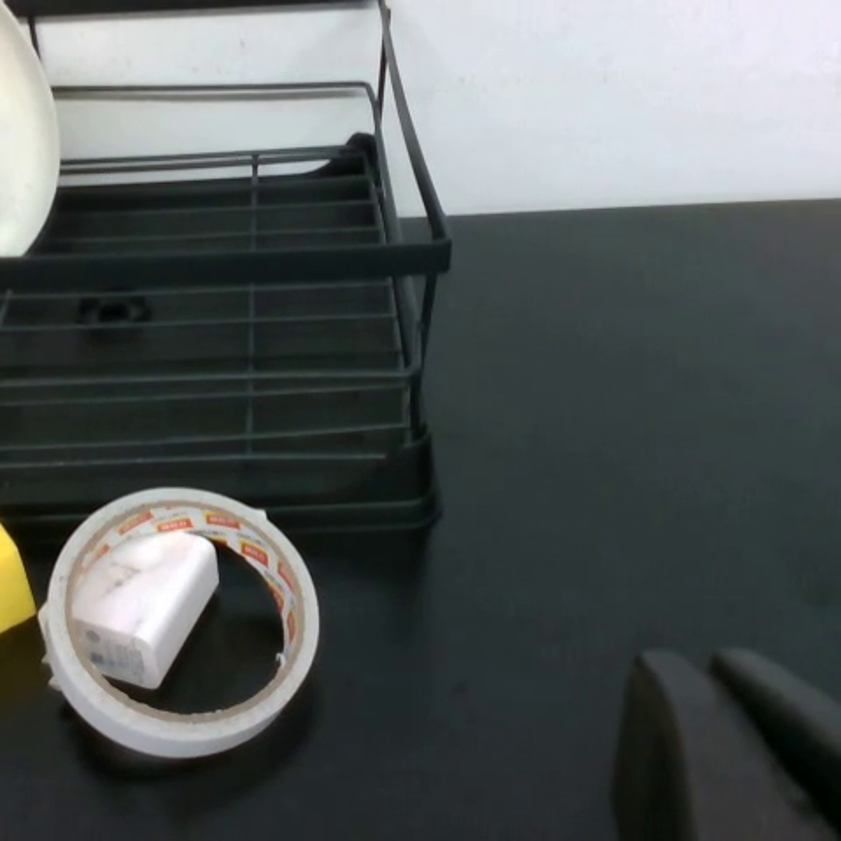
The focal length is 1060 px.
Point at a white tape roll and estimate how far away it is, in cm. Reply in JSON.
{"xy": [130, 722], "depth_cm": 33.6}
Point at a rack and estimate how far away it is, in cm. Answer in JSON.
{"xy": [212, 319], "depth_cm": 54.9}
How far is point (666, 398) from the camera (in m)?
0.50
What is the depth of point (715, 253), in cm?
59.8
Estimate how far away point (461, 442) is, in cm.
47.7
